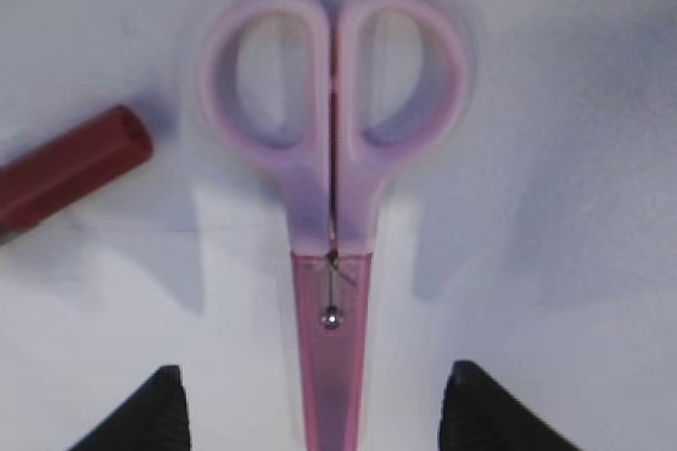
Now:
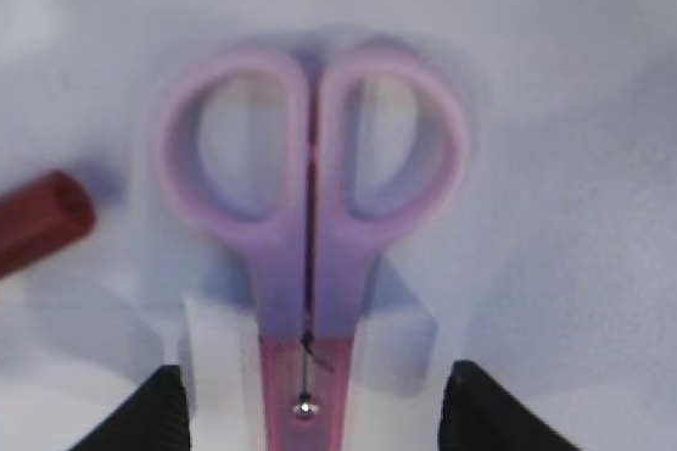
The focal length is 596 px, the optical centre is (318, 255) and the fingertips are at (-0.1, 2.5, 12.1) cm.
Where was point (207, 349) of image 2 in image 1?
[248, 266]
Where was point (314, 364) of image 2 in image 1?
[339, 278]
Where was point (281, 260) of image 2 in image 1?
[308, 183]
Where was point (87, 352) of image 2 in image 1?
[146, 271]
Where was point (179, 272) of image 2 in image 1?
[223, 196]
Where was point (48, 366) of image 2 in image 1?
[112, 282]
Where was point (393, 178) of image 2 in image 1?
[404, 108]
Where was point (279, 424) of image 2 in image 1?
[309, 334]
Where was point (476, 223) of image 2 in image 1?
[480, 150]
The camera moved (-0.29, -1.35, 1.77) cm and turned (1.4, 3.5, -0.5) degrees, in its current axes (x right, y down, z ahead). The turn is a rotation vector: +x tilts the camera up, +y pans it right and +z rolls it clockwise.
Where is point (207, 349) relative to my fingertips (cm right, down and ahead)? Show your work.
Match in image 1: (248, 266)
Lens distortion: small
Without the rotation = (248, 266) rotated by (-1.4, -3.5, 0.5) degrees = (211, 280)
Disparity in y = 280 - 349 = -69 px
Pixels from centre = 280 - 255 = 25 px
Depth = (focal length * move down - pixels from centre * move ahead) / disparity = (596 * (-1.35) - 25 * 1.77) / (-69) = (-804.6 - 44.25) / (-69) = -848.85 / (-69) = 12.3 cm
Right of the camera = (x - centre x) * depth / focal length = (207 - 318) * 12.3 / 596 = -2.3 cm
Down from the camera = (y - centre y) * depth / focal length = (349 - 255) * 12.3 / 596 = 1.9 cm
From the fingertips = (right, down, depth) - fingertips = (-2.3, 1.9, 12.3) - (-0.1, 2.5, 12.1) = (-2.2, -0.6, 0.2) cm
Is that point where the fingertips would close? maybe
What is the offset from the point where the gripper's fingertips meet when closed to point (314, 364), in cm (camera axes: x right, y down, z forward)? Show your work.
Match in image 1: (339, 278)
Lens distortion: small
Without the rotation = (339, 278) rotated by (-1.4, -3.5, 0.5) degrees = (302, 293)
Disparity in y = 293 - 364 = -71 px
Pixels from centre = 293 - 255 = 38 px
Depth = (focal length * move down - pixels from centre * move ahead) / disparity = (596 * (-1.35) - 38 * 1.77) / (-71) = (-804.6 - 67.26) / (-71) = -871.86 / (-71) = 12.3 cm
Right of the camera = (x - centre x) * depth / focal length = (314 - 318) * 12.3 / 596 = -0.1 cm
Down from the camera = (y - centre y) * depth / focal length = (364 - 255) * 12.3 / 596 = 2.2 cm
From the fingertips = (right, down, depth) - fingertips = (-0.1, 2.2, 12.3) - (-0.1, 2.5, 12.1) = (0.0, -0.3, 0.2) cm
Is that point where the fingertips would close? yes
